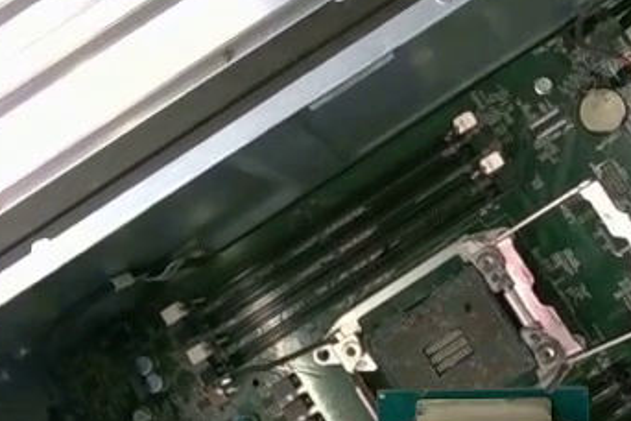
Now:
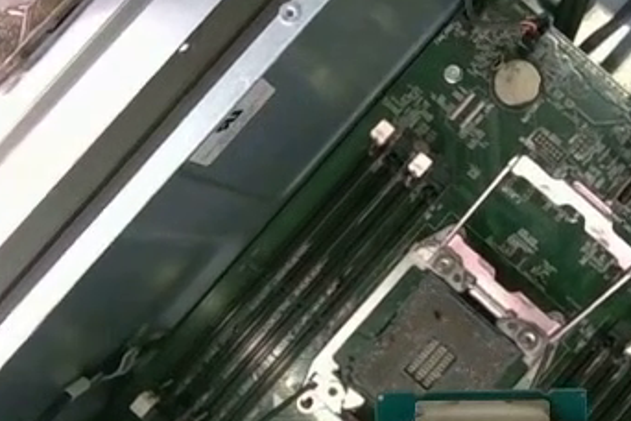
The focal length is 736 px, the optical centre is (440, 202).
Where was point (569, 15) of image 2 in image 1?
out of view
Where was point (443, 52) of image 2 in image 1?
[540, 63]
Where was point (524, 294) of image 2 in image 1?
[556, 310]
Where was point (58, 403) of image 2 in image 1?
[101, 290]
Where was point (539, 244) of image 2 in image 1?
[580, 267]
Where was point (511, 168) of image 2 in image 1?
[580, 190]
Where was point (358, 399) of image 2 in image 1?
[372, 365]
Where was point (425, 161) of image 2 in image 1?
[497, 161]
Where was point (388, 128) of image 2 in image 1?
[471, 120]
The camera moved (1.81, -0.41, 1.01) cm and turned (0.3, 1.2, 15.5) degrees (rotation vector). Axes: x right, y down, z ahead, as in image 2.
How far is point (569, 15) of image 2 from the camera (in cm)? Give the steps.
Match in image 1: out of view, so can't triangulate
Depth ≈ 32.8 cm
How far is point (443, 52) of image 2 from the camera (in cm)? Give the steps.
Match in image 1: (540, 63)
Lens distortion: small
Without the rotation = (540, 63) rotated by (-0.3, -1.2, -15.5) degrees = (484, 48)
Disparity in x = 484 - 443 = 41 px
Pixels from centre = 484 - 440 = 44 px
Depth = (focal length · move right - pixels from centre · move ahead) / disparity = (736 · 1.81 - 44 · 1.01) / 41 = (1332.16 - 44.44) / 41 = 1287.72 / 41 = 31.4 cm
